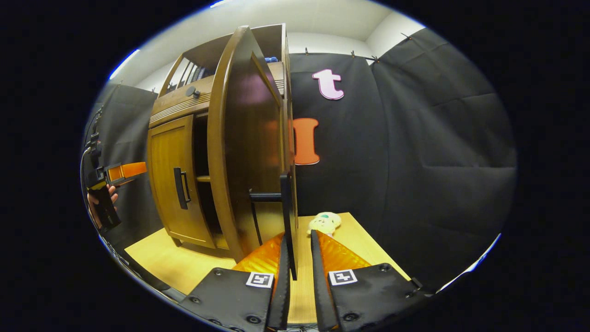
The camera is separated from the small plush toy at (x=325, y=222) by 26.4 inches.
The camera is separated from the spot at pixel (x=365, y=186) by 33.2 inches.
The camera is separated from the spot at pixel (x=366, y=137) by 31.6 inches.
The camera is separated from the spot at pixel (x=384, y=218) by 31.0 inches.
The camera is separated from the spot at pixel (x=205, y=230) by 15.9 inches.
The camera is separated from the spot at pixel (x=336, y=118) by 31.9 inches.
